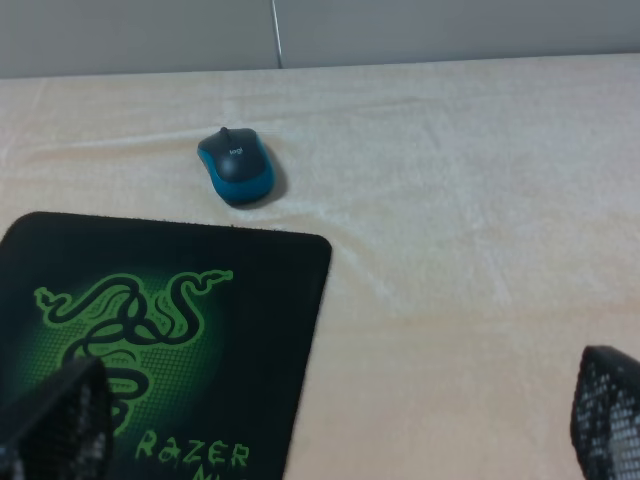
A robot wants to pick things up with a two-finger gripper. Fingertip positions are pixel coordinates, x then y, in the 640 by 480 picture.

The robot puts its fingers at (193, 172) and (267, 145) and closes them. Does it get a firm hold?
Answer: Yes

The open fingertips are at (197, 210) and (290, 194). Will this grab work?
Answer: No

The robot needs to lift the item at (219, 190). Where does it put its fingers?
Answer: [[197, 183], [276, 157]]

